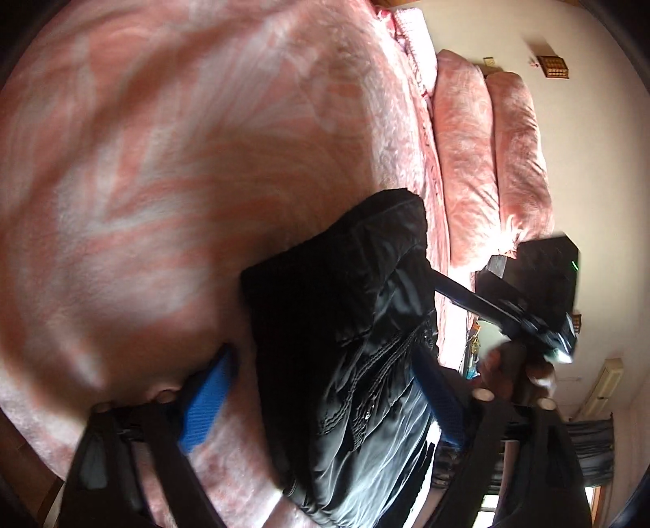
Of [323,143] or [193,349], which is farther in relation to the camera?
[323,143]

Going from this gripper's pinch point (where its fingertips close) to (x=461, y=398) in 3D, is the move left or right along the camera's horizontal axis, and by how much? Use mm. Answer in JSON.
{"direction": "right", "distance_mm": 47}

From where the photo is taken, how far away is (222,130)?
89 mm

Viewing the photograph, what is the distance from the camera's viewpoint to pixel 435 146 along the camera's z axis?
0.539m

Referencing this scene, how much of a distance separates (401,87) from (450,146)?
262 millimetres

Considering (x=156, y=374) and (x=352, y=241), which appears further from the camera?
(x=352, y=241)

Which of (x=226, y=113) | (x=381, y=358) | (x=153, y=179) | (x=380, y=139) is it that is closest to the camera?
(x=153, y=179)

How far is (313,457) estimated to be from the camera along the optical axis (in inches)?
3.74

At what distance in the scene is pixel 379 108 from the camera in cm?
23.3

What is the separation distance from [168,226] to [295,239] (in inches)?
2.70

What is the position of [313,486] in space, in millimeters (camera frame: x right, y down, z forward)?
(-6, 119, 103)

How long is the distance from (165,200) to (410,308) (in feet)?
0.521

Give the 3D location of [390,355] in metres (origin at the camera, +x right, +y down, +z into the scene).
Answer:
(0.041, 0.050, 0.146)

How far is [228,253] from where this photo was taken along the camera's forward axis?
0.320 ft

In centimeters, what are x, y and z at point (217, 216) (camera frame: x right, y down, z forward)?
(-4.3, -2.4, 9.2)

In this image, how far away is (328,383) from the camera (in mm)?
87

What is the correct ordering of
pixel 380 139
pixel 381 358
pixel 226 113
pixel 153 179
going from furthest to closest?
pixel 380 139
pixel 381 358
pixel 226 113
pixel 153 179

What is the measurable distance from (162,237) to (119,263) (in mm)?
19

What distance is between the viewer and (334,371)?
8.8cm

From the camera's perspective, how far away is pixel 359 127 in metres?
0.189

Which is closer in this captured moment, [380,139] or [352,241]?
[352,241]

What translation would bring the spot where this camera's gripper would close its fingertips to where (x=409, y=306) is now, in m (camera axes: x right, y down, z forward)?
(0.059, -0.013, 0.036)

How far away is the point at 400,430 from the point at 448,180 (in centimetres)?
58.6

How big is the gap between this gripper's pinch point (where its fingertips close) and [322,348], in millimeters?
41

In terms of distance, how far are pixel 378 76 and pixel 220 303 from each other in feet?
1.072

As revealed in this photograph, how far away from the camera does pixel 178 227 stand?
7.9cm

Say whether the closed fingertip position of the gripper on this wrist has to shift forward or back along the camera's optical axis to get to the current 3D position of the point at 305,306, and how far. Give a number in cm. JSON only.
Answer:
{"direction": "back", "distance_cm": 3.6}
